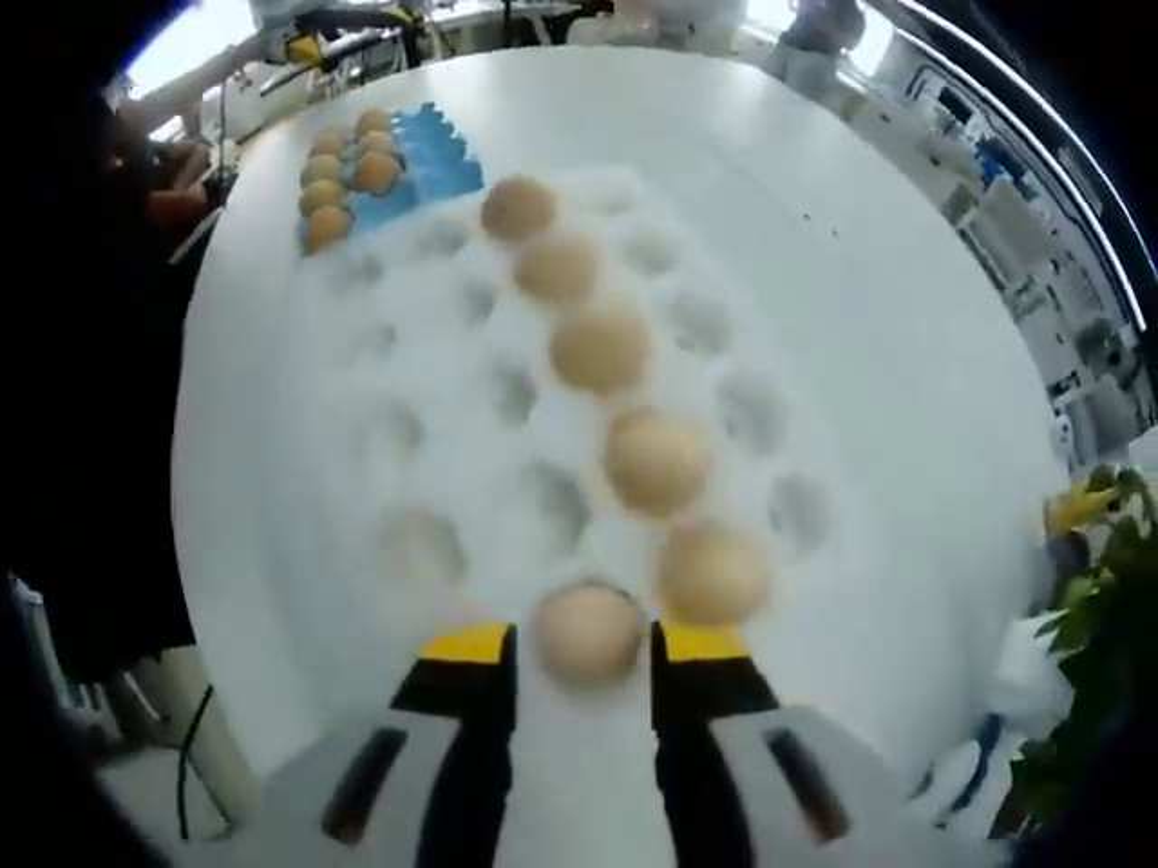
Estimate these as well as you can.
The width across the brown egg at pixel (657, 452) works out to 4.0 centimeters.
